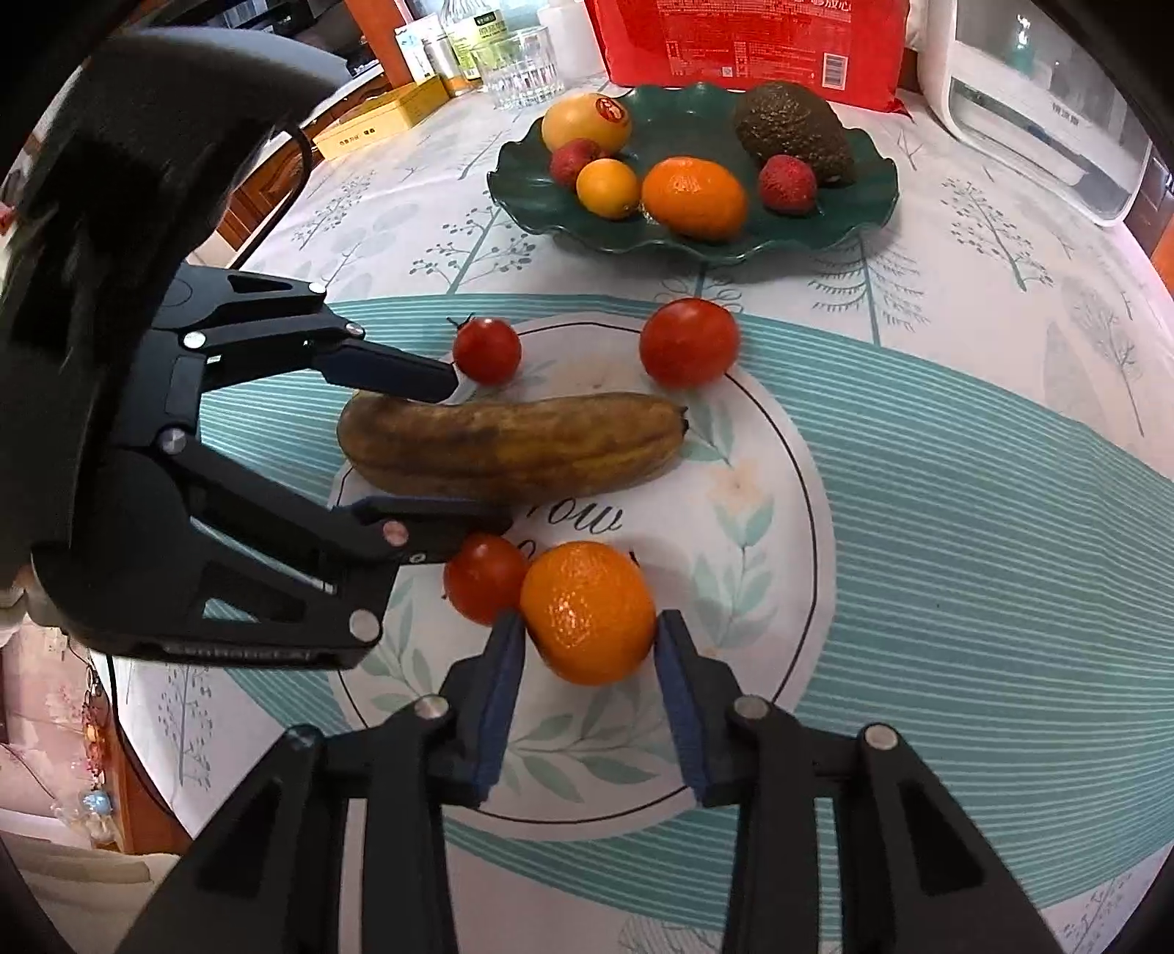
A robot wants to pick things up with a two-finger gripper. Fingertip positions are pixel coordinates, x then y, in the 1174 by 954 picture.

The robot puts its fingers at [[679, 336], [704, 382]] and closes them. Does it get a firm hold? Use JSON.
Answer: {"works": false, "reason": "too_narrow"}

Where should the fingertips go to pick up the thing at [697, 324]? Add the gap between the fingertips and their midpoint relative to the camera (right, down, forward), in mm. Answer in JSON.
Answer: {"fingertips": [[613, 334], [773, 392]], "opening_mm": 66, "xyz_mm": [38, -54, 158]}

